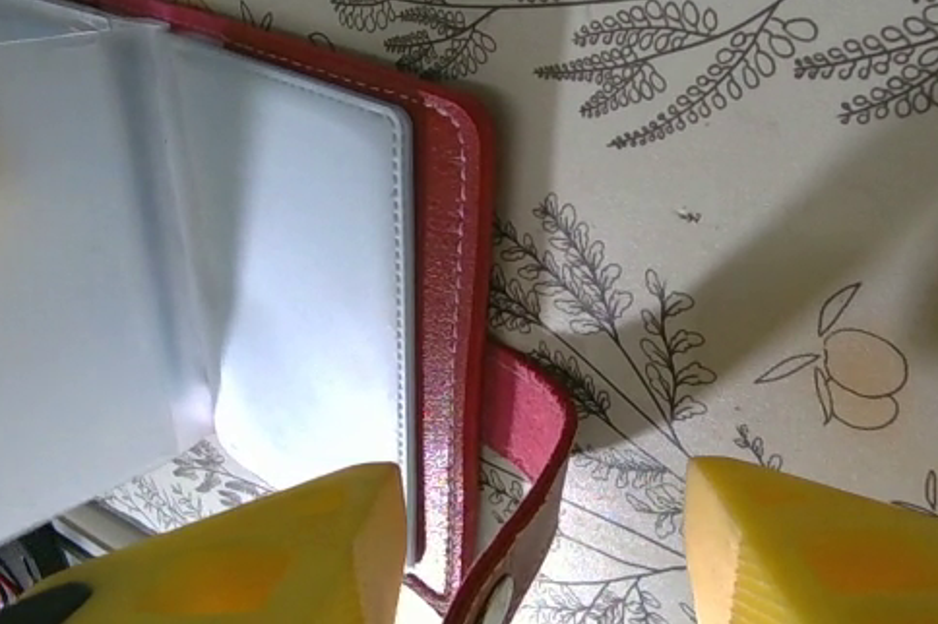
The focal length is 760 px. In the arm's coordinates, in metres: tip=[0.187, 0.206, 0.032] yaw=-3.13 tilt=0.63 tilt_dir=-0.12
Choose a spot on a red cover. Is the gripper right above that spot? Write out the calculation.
Red cover: pixel (528, 423)
Going straight down, the gripper lands at: (633, 408)
Gap right in the picture ≈ -0.017 m
Gap up in the picture ≈ -0.008 m
Picture right, in the arm's axes = (cos(yaw), sin(yaw)) = (cos(-3.13), sin(-3.13)) = (-1.000, -0.012)
Picture up, in the arm's axes = (-sin(yaw), cos(yaw)) = (0.012, -1.000)
Move = gap right × picture right + gap up × picture up = -0.017 × (-1.000, -0.012) + (-0.008) × (0.012, -1.000) = (0.017, 0.008) m
Target = tip + move = (0.187, 0.206) + (0.017, 0.008) = (0.204, 0.214) m
Length of the move = √(0.017² + 0.008²) = 0.019 m
Lined up (within 0.02 m)? 0.019 < 0.02, so yes
